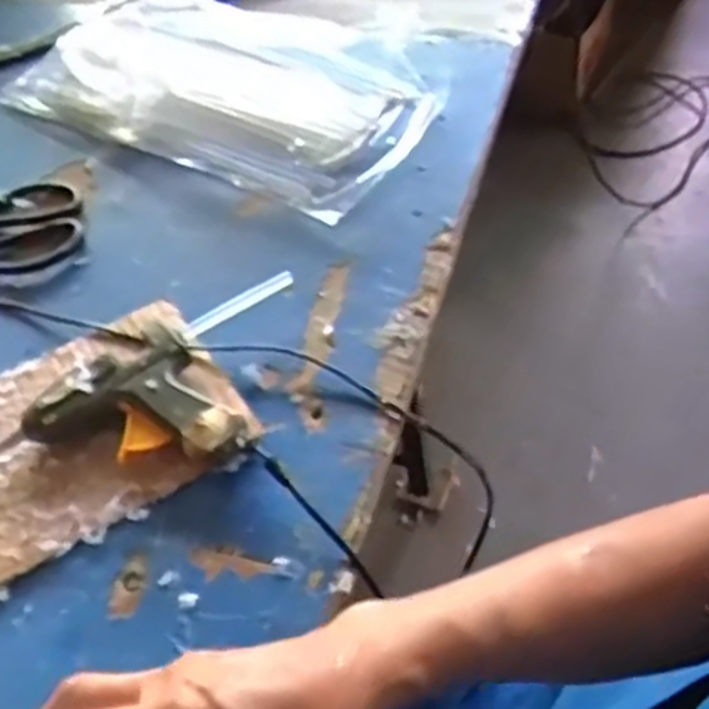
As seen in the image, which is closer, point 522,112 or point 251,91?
point 251,91

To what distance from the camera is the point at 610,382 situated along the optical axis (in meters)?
1.369

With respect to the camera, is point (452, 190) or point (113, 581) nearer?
point (113, 581)

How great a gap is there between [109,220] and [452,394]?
652mm

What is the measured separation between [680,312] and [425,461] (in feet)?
1.603

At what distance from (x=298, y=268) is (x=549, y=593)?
0.340m

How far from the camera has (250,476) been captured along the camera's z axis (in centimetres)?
53.6

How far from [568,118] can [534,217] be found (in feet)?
0.731

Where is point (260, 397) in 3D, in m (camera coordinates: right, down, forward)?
(-0.060, 0.028, 0.575)

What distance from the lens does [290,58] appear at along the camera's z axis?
2.533 ft

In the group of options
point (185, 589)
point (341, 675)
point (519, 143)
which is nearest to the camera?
point (341, 675)

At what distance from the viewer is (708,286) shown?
4.616 ft

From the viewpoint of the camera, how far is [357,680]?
1.112 feet

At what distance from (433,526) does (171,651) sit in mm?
792

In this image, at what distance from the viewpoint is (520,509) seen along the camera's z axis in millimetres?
1243

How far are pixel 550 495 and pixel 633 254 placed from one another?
43.4 centimetres

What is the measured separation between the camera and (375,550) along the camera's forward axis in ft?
4.025

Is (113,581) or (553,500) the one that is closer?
(113,581)

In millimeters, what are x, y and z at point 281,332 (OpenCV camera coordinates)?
(-50, -15, 614)

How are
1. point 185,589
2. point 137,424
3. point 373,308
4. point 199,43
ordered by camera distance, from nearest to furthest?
point 185,589 < point 137,424 < point 373,308 < point 199,43

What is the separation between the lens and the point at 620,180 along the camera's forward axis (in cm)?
153.4

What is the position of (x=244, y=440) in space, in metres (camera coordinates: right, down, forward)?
(-0.065, 0.051, 0.531)

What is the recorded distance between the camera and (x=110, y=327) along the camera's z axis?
2.062 ft
